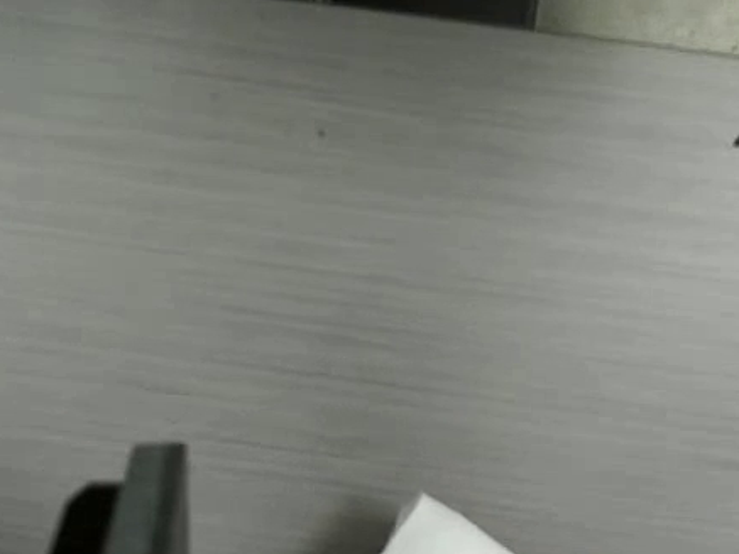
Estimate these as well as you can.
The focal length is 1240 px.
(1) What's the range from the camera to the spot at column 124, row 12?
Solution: approx. 38.3 cm
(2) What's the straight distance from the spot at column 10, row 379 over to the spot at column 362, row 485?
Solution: approx. 11.5 cm
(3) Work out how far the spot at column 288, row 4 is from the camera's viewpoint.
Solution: approx. 38.3 cm
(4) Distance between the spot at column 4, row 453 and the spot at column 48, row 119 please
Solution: approx. 10.6 cm
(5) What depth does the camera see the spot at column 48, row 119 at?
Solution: approx. 38.3 cm
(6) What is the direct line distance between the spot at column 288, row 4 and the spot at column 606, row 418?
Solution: approx. 16.0 cm
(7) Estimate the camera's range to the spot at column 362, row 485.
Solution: approx. 38.4 cm
